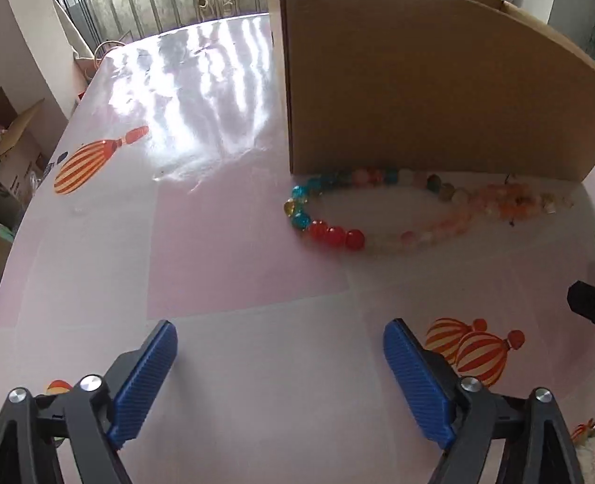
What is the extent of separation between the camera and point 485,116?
0.131 metres

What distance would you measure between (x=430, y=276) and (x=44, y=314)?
215 mm

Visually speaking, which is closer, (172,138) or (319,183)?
(319,183)

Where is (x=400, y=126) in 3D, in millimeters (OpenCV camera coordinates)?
(54, -59, 134)

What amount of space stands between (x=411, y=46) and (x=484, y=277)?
0.387ft

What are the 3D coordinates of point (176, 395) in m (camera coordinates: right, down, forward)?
(-0.050, 0.065, 0.102)

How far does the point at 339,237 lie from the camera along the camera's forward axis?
0.451ft

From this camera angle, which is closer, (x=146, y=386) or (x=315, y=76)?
(x=146, y=386)

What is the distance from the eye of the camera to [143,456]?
8.5cm

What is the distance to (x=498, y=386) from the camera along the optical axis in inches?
3.97

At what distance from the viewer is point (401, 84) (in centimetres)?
11.1

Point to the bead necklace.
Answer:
(371, 220)

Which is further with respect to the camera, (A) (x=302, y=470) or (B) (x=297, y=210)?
(B) (x=297, y=210)

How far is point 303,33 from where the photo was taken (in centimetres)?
8.7

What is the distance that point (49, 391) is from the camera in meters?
0.093

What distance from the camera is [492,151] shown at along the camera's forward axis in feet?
0.520

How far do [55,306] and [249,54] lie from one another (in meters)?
0.295

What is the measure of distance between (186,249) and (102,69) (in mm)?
379
